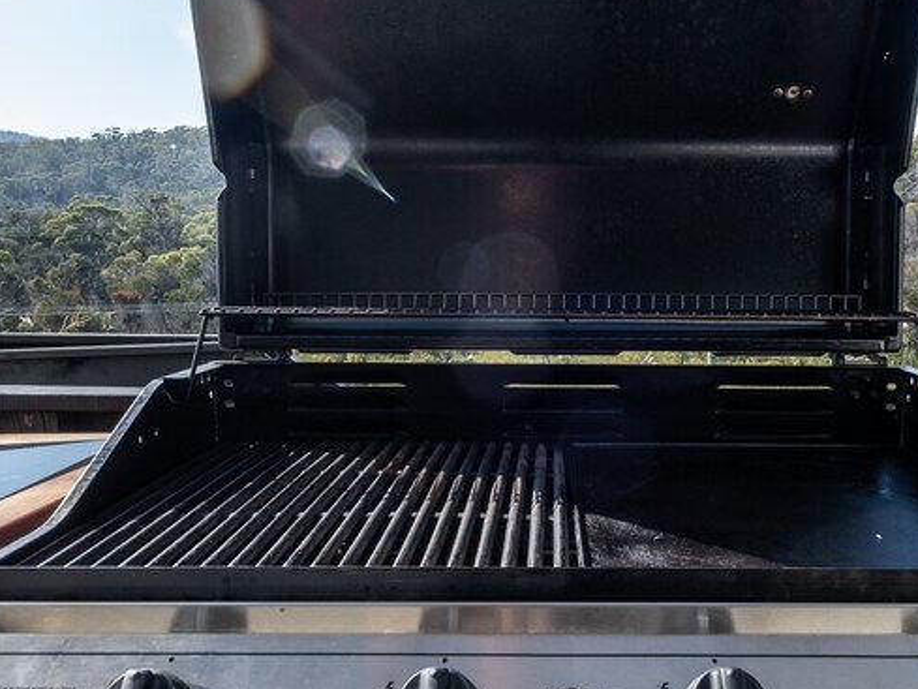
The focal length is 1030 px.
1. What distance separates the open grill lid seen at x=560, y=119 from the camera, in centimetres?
Its depth is about 109.6 centimetres.
